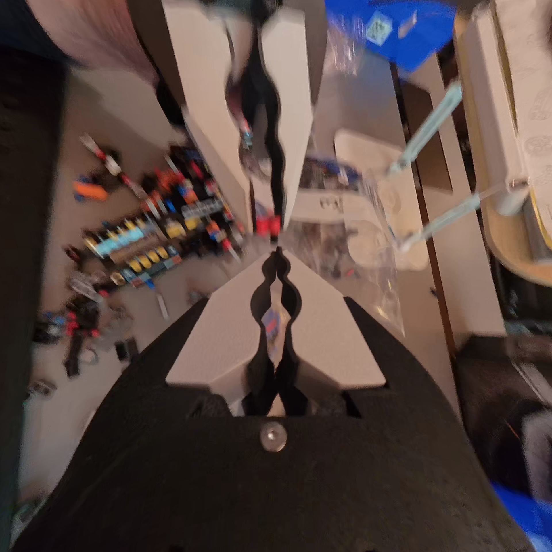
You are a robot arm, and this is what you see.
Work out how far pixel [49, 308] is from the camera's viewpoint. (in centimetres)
19.4

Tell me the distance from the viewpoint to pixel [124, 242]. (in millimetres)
202

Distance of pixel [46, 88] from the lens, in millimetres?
213

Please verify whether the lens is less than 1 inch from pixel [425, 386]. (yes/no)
No.

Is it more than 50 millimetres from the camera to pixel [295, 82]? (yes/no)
Yes.

